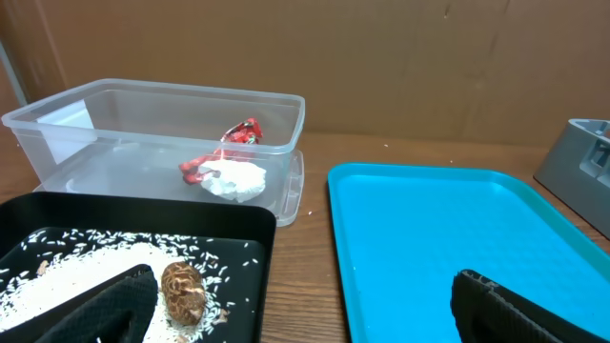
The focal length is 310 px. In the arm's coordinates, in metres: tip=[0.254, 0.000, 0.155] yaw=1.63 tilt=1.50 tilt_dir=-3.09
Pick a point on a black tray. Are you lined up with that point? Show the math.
Black tray: pixel (43, 210)
Spot straight below the gripper: below the image
Offset right in the image ≈ -0.265 m
Offset up in the image ≈ 0.193 m
Image right, in the arm's axes = (cos(yaw), sin(yaw)) = (cos(1.63), sin(1.63)) = (-0.059, 0.998)
Image up, in the arm's axes = (-sin(yaw), cos(yaw)) = (-0.998, -0.059)
Move = offset right × image right + offset up × image up = -0.265 × (-0.059, 0.998) + 0.193 × (-0.998, -0.059) = (-0.177, -0.276) m
New position = tip + move = (0.254, 0.000) + (-0.177, -0.276) = (0.077, -0.276) m
Distance to move = √((-0.177)² + (-0.276)²) = 0.328 m
Lined up (within 0.02 m)? 0.328 ≥ 0.02, so no
